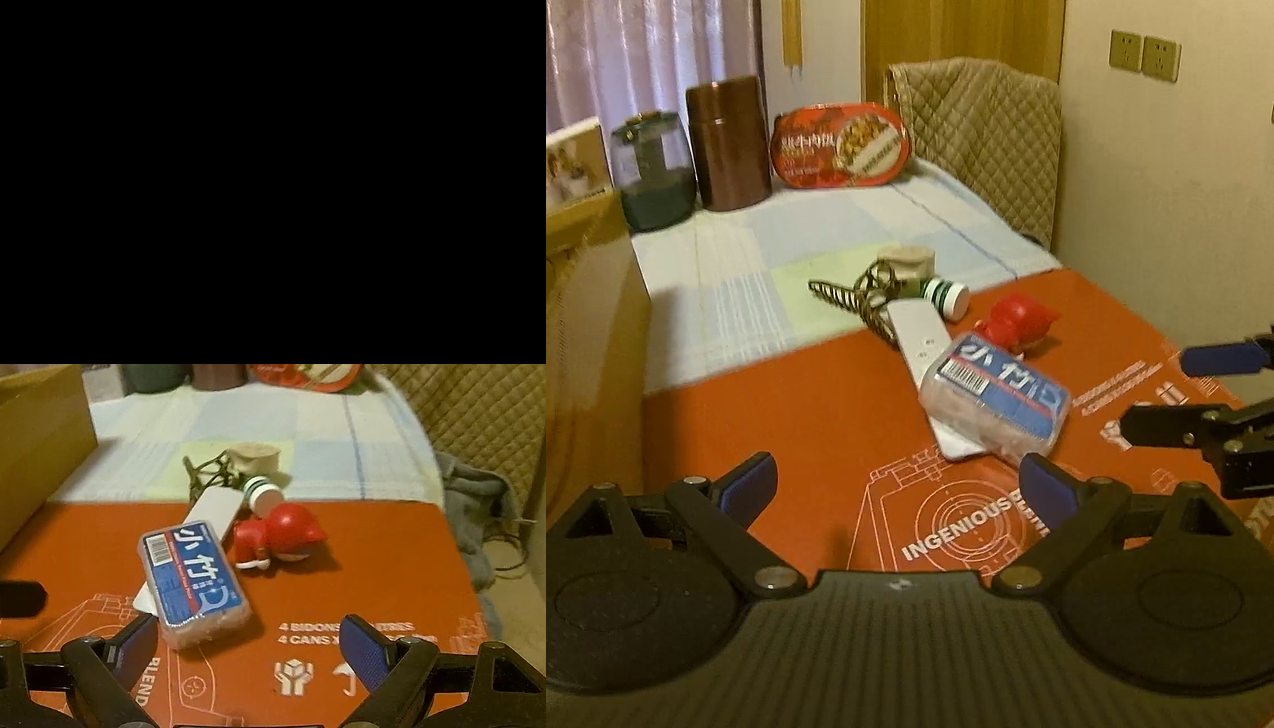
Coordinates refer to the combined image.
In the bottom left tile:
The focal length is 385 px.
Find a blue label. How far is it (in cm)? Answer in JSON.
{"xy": [195, 584], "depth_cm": 24.3}
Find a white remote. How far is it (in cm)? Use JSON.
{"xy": [216, 507], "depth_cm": 34.2}
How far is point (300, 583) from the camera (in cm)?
28.6
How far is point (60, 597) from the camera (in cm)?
29.2
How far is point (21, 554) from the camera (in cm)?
34.2
